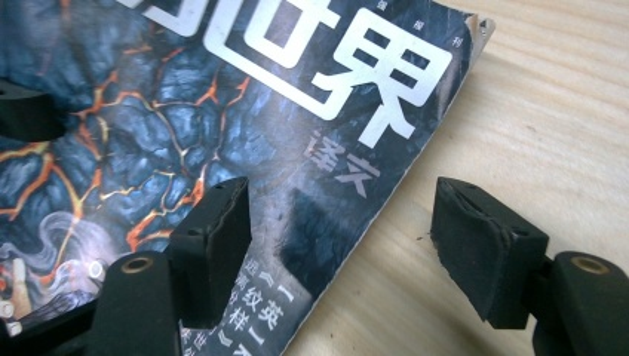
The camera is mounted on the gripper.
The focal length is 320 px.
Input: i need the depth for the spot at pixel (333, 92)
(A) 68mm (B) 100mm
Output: B
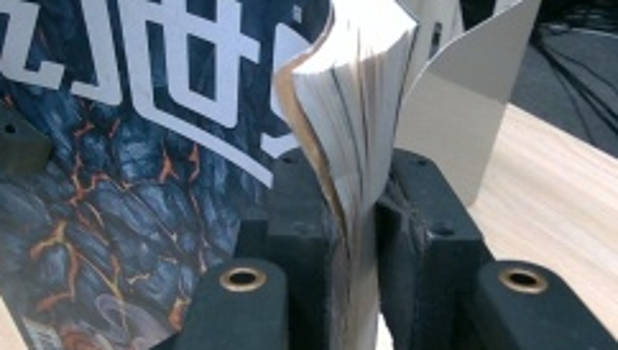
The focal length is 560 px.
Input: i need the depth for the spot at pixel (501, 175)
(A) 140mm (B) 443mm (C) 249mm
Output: B
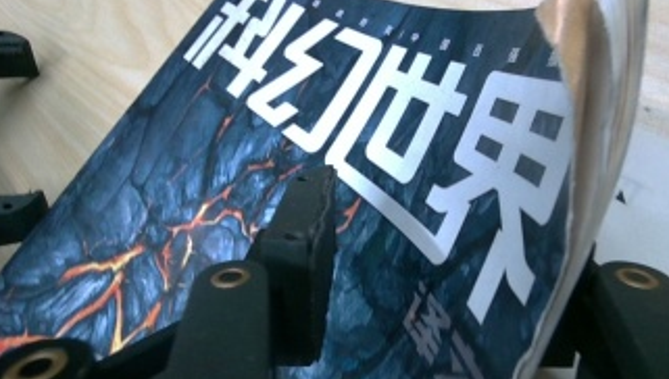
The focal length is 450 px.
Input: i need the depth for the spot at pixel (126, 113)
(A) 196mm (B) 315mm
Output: A
